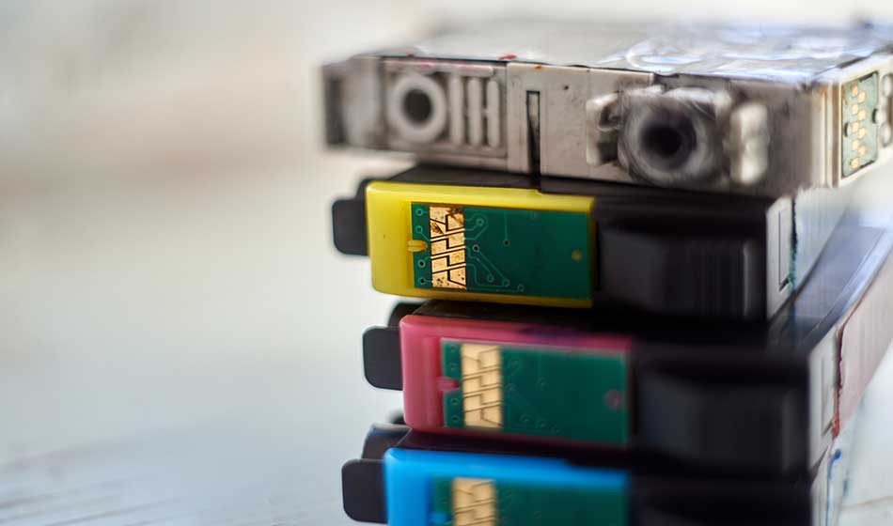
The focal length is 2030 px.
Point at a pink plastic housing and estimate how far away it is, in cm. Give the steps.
Location: (475, 332)
Endpoints: (403, 375), (629, 337)
Span in pixels = √((629 - 403)² + (375 - 337)²) = 229 px
True span ≈ 2.0 cm
Depth = focal length · true span / span in pixels = 2030 · 2.0 / 229 = 17.7 cm
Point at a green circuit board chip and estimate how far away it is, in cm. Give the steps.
Location: (537, 391)
Endpoints: (443, 372), (627, 404)
Span in pixels = √((627 - 443)² + (404 - 372)²) = 187 px
True span ≈ 1.6 cm
Depth = focal length · true span / span in pixels = 2030 · 1.6 / 187 = 17.4 cm
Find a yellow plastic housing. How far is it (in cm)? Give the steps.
Location: (399, 234)
Endpoints: (368, 234), (593, 230)
Span in pixels = √((593 - 368)² + (234 - 230)²) = 225 px
True span ≈ 2.0 cm
Depth = focal length · true span / span in pixels = 2030 · 2.0 / 225 = 18.0 cm
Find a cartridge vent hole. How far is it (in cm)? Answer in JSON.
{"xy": [668, 141], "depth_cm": 17.2}
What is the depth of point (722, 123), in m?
0.17
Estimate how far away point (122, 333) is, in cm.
23.6
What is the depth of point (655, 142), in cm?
17.2
